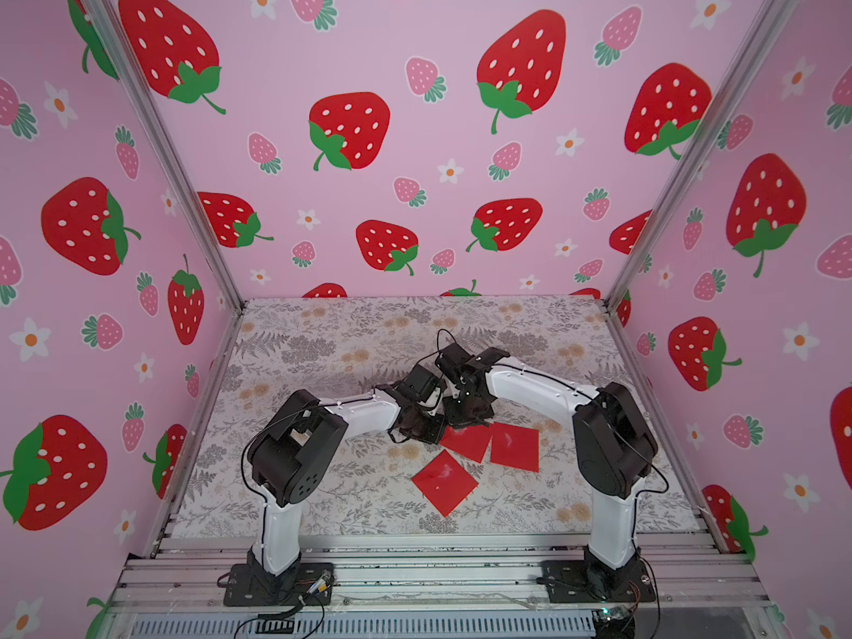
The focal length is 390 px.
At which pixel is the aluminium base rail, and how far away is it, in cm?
(386, 586), 76.3 cm
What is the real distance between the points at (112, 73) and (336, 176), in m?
0.46
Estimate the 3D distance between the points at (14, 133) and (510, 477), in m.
1.05
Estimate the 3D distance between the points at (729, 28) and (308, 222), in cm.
96.7
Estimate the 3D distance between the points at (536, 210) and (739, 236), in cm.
43.0
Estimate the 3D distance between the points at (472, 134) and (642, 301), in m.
0.71
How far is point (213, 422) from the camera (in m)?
0.98
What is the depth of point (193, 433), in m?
1.01
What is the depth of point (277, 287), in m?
1.23
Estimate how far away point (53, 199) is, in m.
0.62
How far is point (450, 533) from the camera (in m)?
0.82
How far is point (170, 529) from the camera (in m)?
0.83
